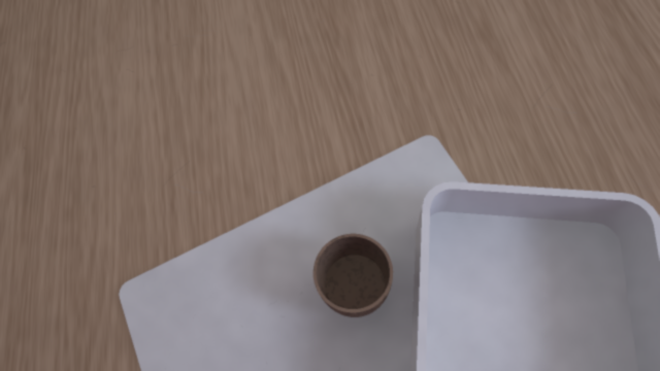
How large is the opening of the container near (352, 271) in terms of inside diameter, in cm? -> about 5.2 cm
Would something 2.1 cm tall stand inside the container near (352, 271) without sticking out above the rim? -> yes
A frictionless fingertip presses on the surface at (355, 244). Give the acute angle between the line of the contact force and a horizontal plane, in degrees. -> about 3 deg
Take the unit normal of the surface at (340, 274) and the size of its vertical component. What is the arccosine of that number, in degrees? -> about 0 deg
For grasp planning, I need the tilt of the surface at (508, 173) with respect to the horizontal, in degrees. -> about 0 deg
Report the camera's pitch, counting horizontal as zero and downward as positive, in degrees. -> about 66 deg
